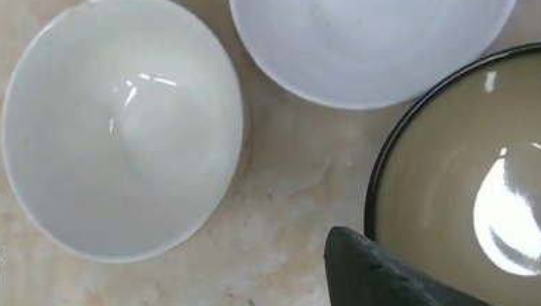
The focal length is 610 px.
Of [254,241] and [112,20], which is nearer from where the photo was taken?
[112,20]

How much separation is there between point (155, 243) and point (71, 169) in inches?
2.72

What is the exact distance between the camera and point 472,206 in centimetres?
28.3

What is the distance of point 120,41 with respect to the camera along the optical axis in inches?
11.08

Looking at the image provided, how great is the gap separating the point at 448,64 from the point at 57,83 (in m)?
0.174

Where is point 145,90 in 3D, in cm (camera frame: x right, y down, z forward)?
(-6.7, -3.3, 32.0)

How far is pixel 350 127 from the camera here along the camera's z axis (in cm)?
29.7

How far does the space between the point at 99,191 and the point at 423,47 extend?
168 millimetres

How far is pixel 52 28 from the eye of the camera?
0.264 metres

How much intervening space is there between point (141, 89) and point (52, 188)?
0.074 metres

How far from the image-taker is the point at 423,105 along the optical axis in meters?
0.225

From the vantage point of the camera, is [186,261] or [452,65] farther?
[186,261]

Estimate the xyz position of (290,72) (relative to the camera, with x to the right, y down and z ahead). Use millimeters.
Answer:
(7, -34, 264)

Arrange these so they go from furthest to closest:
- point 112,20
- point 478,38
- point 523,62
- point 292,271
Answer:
point 292,271, point 112,20, point 478,38, point 523,62

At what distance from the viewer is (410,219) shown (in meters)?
0.247

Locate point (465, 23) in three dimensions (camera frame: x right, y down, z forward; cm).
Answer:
(8.0, -5.5, 27.1)

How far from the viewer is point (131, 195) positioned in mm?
317

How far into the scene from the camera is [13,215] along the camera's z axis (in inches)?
13.24

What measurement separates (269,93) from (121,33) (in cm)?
7.9

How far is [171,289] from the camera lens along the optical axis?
1.024ft

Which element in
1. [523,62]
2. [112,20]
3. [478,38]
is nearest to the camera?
[523,62]

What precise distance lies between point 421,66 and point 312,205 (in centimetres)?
8.1

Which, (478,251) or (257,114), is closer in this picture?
(478,251)
